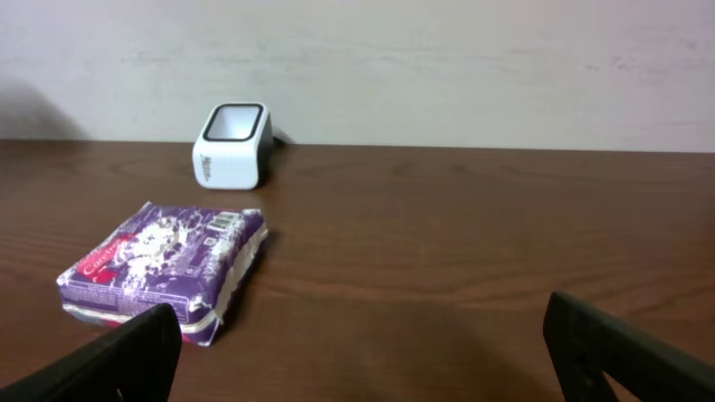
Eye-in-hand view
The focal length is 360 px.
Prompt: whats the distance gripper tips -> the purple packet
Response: About 24 cm.

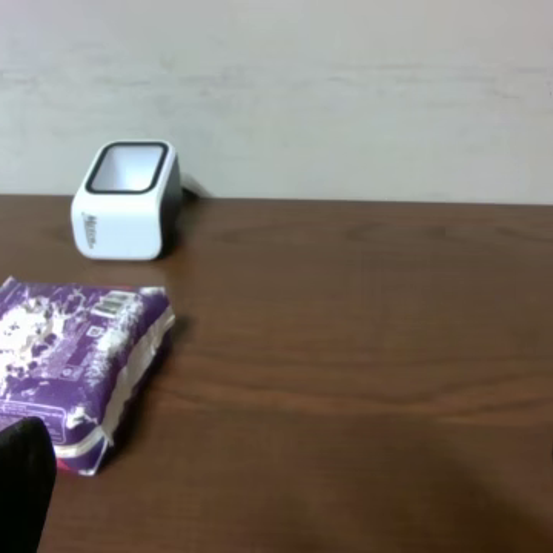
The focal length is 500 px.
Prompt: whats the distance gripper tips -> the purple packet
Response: About 24 cm.

